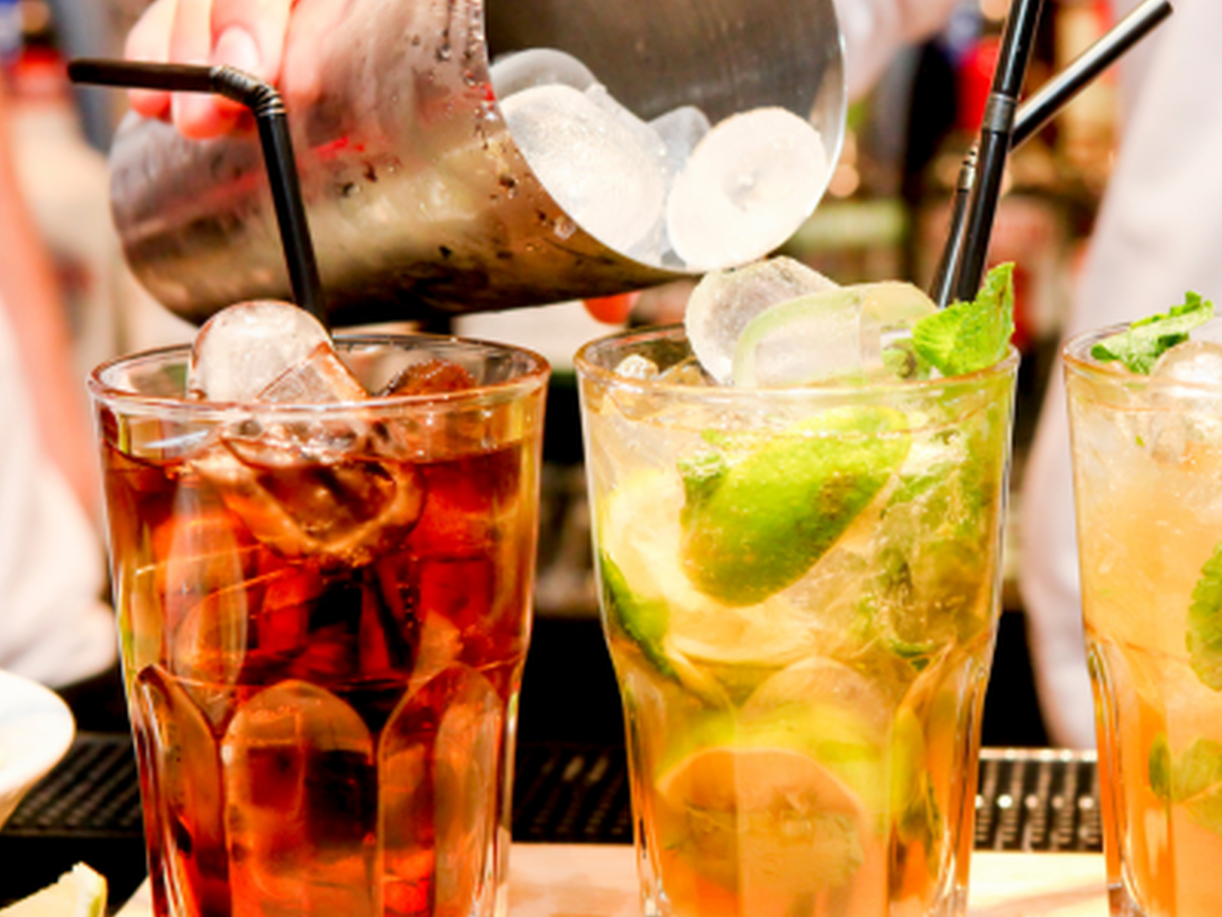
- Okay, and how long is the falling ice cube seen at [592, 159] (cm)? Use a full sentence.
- The estimate for the length of the falling ice cube seen at [592, 159] is 3.6 centimeters.
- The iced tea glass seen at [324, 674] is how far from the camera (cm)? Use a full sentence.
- The image puts the iced tea glass seen at [324, 674] at a depth of 52.0 centimeters.
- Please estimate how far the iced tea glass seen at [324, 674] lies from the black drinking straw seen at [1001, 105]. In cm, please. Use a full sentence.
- The distance of the iced tea glass seen at [324, 674] from the black drinking straw seen at [1001, 105] is about 15.9 centimeters.
